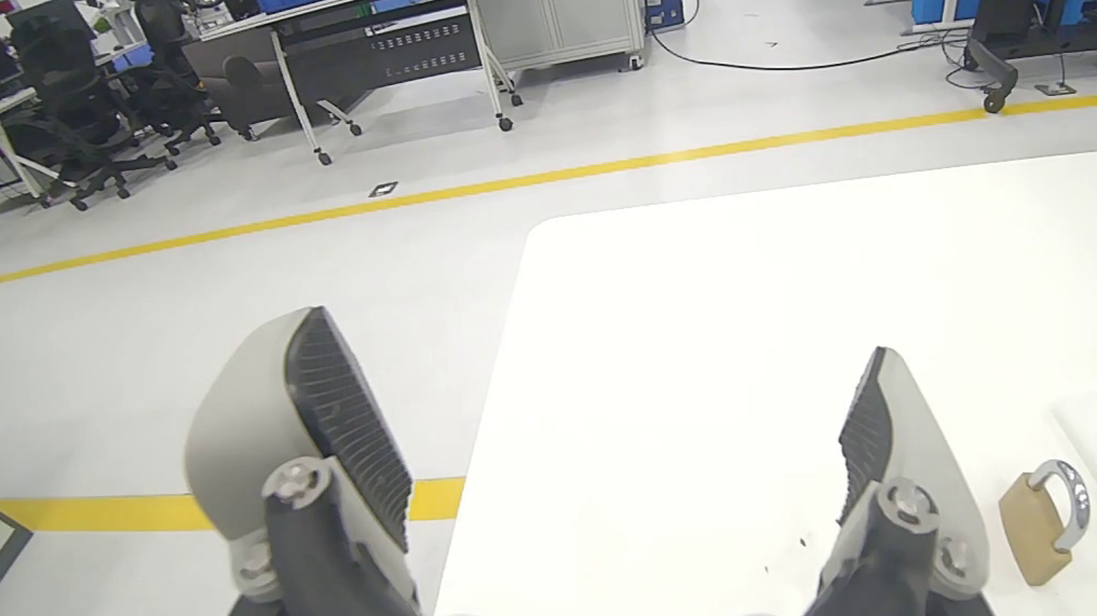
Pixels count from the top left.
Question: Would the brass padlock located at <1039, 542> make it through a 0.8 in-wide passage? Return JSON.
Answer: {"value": false}

